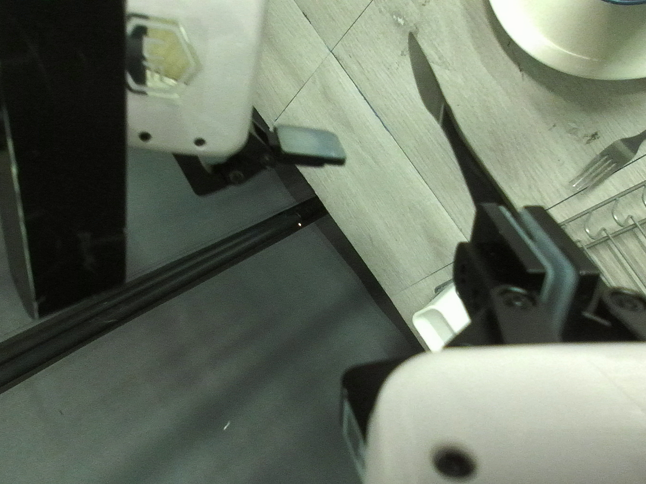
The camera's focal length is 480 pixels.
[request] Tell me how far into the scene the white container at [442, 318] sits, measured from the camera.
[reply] 58.2 cm
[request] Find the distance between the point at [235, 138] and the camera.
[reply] 25.2 cm
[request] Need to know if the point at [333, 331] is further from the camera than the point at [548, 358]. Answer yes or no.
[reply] yes
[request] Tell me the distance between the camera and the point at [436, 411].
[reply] 7.2 cm
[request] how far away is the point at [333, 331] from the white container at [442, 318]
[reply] 17.0 cm
